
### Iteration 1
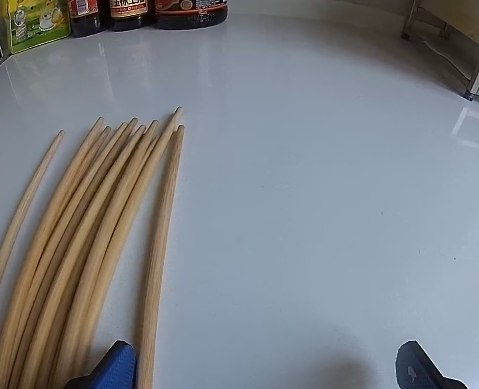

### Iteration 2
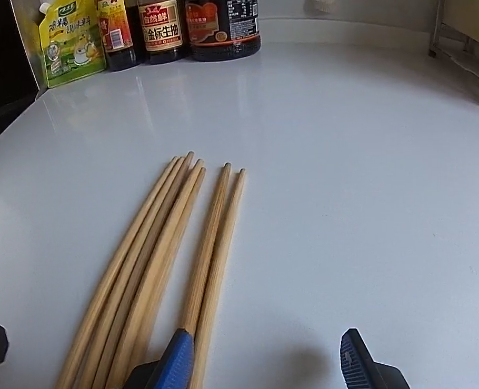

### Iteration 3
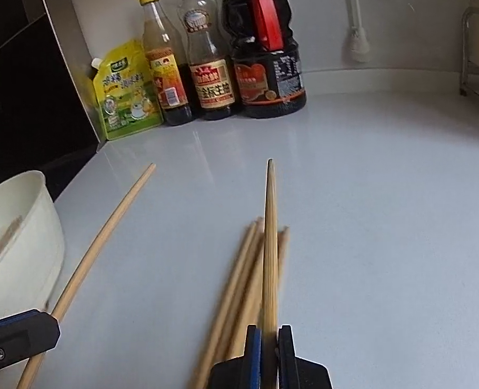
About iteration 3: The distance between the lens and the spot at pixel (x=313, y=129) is 0.413 m.
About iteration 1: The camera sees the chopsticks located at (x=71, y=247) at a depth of 0.132 m.
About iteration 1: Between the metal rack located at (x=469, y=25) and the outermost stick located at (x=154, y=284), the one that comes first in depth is the outermost stick.
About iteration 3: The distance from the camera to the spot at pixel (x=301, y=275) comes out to 0.220 m.
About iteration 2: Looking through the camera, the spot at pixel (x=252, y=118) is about 0.276 m away.
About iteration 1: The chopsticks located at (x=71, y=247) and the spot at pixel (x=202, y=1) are 0.362 m apart.
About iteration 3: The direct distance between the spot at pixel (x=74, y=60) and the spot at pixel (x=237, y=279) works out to 0.527 m.
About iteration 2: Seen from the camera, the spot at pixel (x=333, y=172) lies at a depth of 0.209 m.
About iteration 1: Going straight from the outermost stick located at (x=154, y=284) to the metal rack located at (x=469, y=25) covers 0.430 m.
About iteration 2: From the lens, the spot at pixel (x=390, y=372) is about 0.077 m away.
